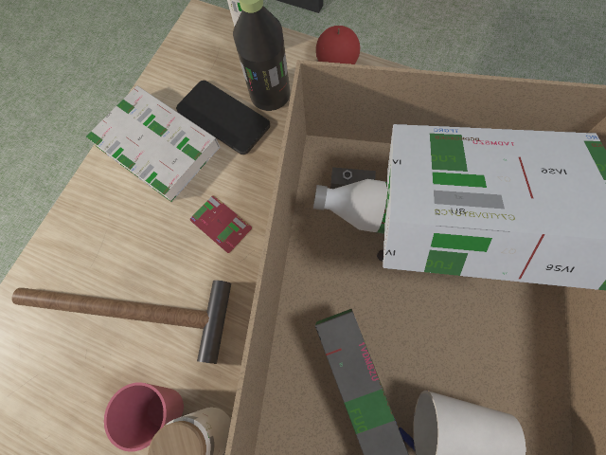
depth reading for the phone at (x=223, y=117) = 68 cm
which farther the book at (x=154, y=142) vs the cup at (x=140, y=414) = the book
lens-to-hammer at (x=143, y=312) distance = 56 cm
the spot at (x=447, y=113) vs the spot at (x=557, y=75) closest = the spot at (x=447, y=113)
camera proximity the spot at (x=250, y=108) vs the spot at (x=289, y=383) = the spot at (x=289, y=383)
the spot at (x=104, y=249) vs the spot at (x=490, y=150) farther = the spot at (x=104, y=249)
depth to the spot at (x=563, y=3) = 157 cm
